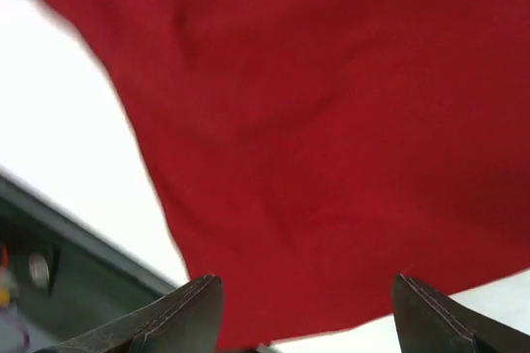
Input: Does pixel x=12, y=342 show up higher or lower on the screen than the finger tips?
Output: Lower.
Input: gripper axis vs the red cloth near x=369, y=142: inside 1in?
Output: Nope.
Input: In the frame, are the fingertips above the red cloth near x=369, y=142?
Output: Nope.
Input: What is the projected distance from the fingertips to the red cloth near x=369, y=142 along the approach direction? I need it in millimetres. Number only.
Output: 145
